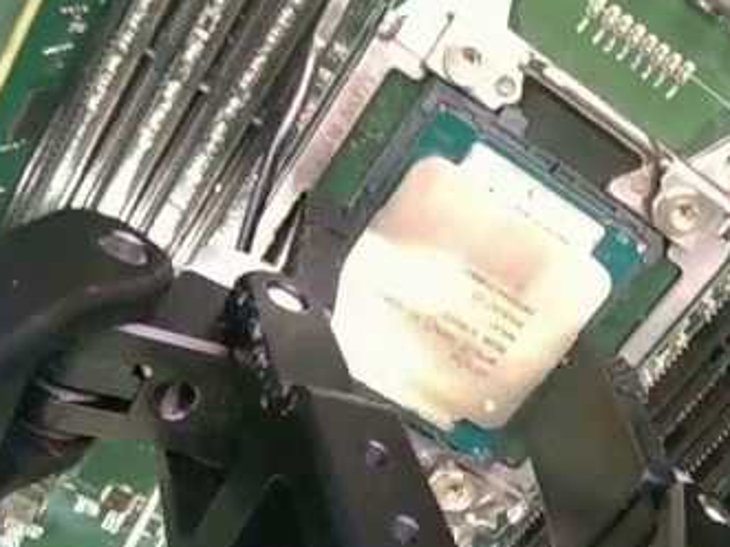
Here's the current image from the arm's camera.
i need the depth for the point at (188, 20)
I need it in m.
That's 0.152 m.

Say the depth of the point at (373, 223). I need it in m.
Estimated at 0.156 m.

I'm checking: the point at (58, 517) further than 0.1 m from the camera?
Yes.

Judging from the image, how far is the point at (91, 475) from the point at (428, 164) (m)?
Somewhere around 0.098 m.

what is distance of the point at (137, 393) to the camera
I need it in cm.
About 10.4 cm.

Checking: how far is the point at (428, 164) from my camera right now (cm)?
It's roughly 15.2 cm from the lens.

